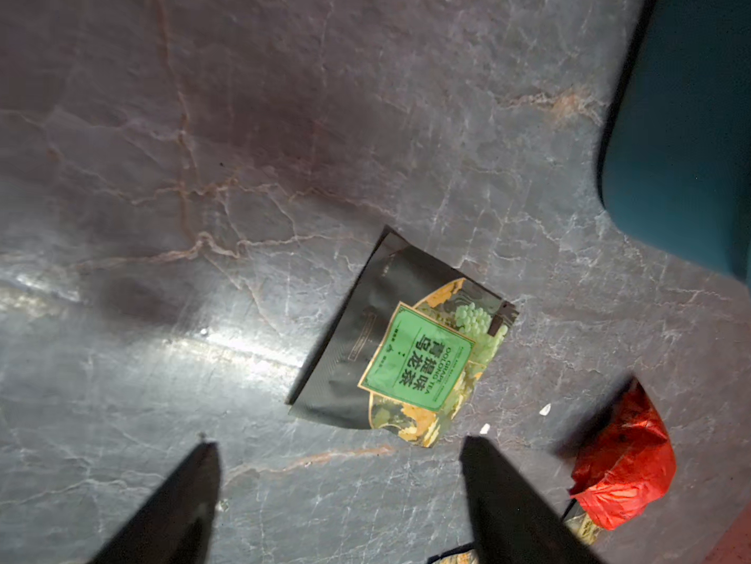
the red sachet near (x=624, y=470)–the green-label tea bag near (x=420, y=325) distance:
18.3 cm
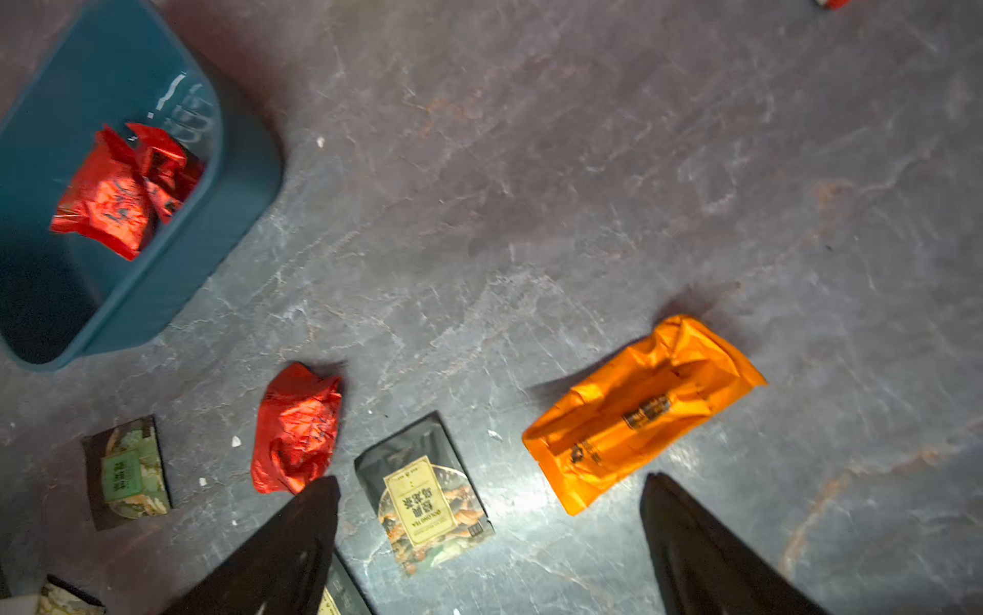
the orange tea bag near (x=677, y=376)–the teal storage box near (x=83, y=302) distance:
48.2 cm
